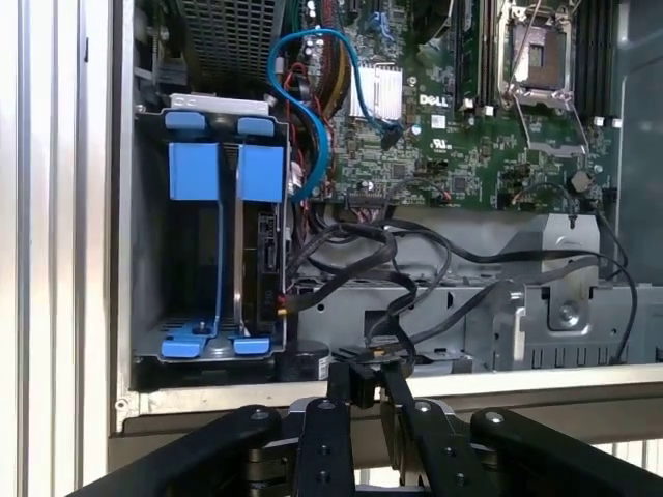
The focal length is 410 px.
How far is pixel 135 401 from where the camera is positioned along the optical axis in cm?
17.3

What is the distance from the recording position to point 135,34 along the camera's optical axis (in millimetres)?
176

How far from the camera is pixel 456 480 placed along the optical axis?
7.6 cm

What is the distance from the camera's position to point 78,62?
312 millimetres

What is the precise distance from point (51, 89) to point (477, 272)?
1.230 feet

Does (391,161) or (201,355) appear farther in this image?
(391,161)

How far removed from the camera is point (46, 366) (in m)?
0.31

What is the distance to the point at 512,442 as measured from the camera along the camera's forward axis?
0.307 ft

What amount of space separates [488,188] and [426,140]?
0.07 meters

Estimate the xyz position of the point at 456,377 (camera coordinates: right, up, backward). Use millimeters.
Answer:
(63, -62, -205)

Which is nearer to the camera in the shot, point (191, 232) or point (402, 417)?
point (402, 417)

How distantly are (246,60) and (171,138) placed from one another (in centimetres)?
9.9

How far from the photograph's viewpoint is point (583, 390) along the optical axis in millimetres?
221

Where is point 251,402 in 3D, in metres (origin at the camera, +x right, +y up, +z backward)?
(-0.036, -0.066, -0.183)

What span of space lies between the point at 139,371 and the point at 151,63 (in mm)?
146

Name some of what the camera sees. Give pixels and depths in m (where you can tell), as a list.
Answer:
- small black plug [358, 378]: 0.142 m
- green circuit board [457, 146]: 0.363 m
- blue cable [312, 114]
- drive [263, 255]: 0.201 m

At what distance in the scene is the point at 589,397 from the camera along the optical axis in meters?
0.22

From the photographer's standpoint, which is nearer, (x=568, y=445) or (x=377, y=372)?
(x=568, y=445)
